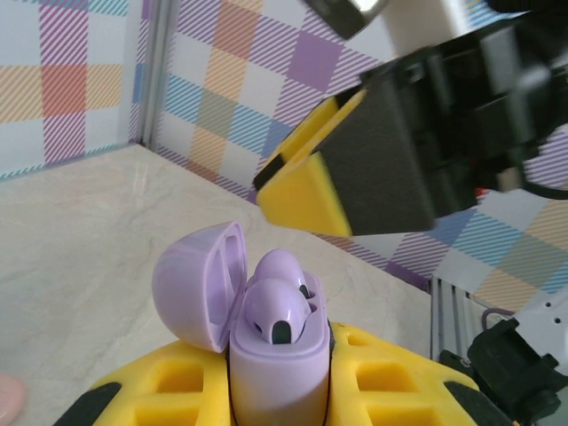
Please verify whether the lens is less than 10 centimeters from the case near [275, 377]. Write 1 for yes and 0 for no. 1
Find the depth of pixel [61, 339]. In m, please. 0.368 meters.
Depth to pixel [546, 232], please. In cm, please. 61.8 centimeters.
